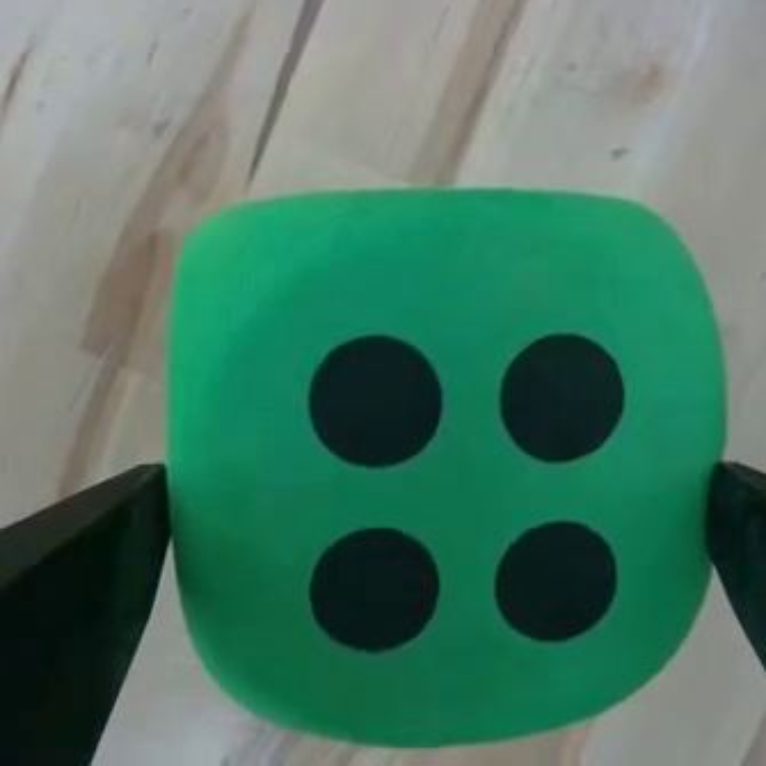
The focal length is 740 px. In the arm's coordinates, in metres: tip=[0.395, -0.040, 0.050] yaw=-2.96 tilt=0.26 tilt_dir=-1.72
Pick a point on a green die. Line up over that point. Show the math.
Green die: at (449, 403)
Going straight down, the gripper lands at: (441, 489)
Gap right in the picture ≈ 0.000 m
Gap up in the picture ≈ 0.015 m
Picture right, in the arm's axes = (cos(yaw), sin(yaw)) = (cos(-2.96), sin(-2.96)) = (-0.984, -0.181)
Picture up, in the arm's axes = (-sin(yaw), cos(yaw)) = (0.181, -0.984)
Move = gap right × picture right + gap up × picture up = 0.000 × (-0.984, -0.181) + 0.015 × (0.181, -0.984) = (0.003, -0.015) m
Target = tip + move = (0.395, -0.040) + (0.003, -0.015) = (0.398, -0.055) m
Length of the move = √(0.003² + (-0.015)²) = 0.015 m
Lined up before moving (within 0.02 m)? 0.015 < 0.02, so yes
